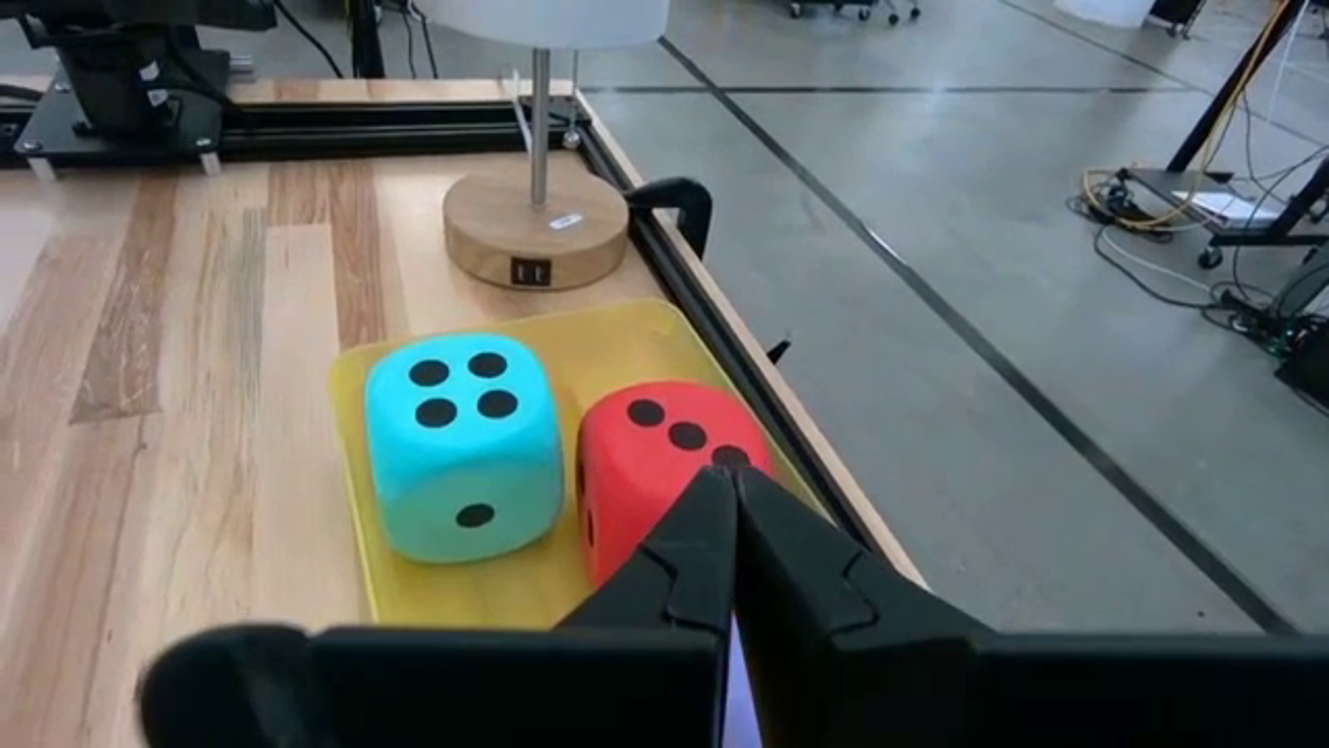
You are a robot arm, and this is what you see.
A gripper closing on the cyan die seen at column 459, row 393 needs an opening of about 0.078 m.
The range from the camera to the red die seen at column 667, row 426 is 0.299 m.
